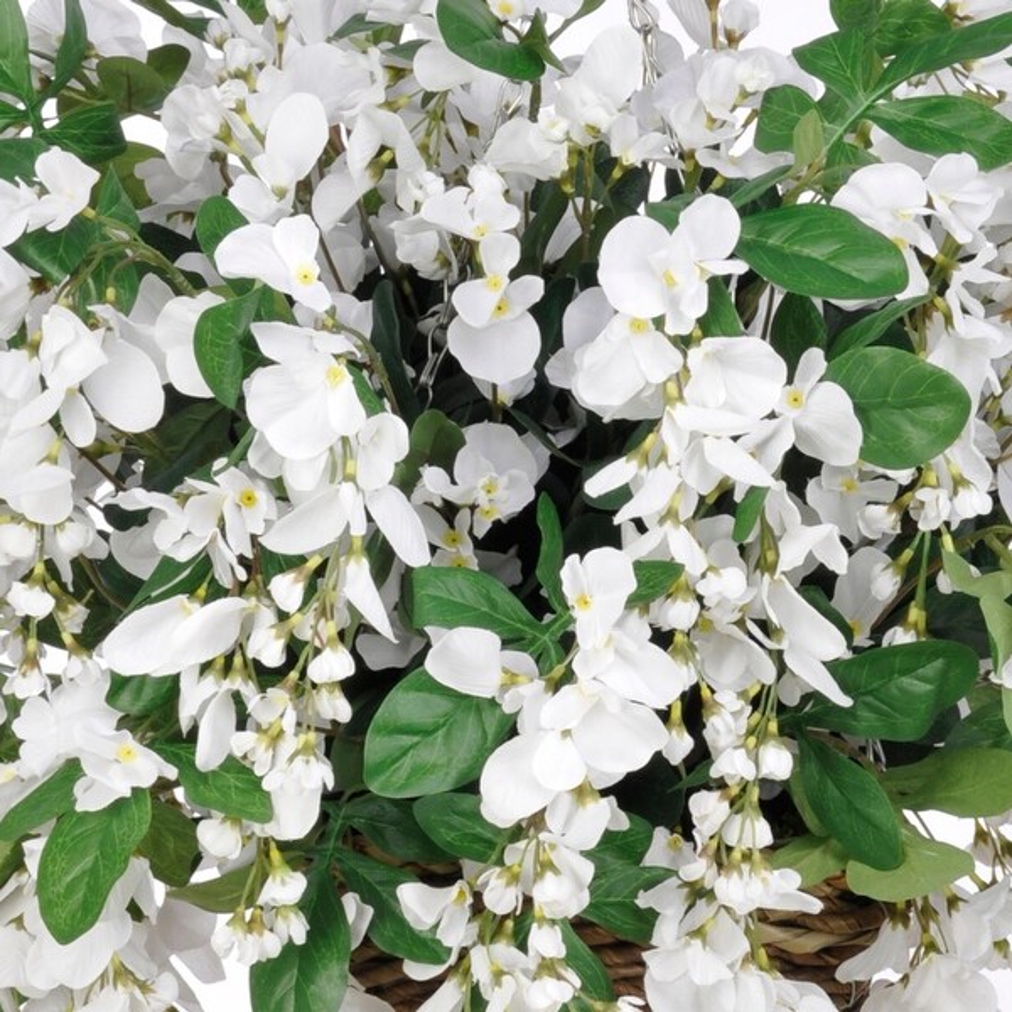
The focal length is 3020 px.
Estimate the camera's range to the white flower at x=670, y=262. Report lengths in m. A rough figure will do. The white flower at x=670, y=262 sits about 0.87 metres away.
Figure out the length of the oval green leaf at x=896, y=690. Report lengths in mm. Estimated 64 millimetres.
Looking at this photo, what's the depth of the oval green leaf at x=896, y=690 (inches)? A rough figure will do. The depth is 38 inches.
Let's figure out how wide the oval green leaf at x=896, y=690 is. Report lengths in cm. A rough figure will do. Around 3 centimetres, I'd say.
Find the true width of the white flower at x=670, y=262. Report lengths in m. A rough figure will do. Around 0.04 metres across.
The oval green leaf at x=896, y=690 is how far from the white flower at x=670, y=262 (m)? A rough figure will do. Straight line: 0.17 metres.
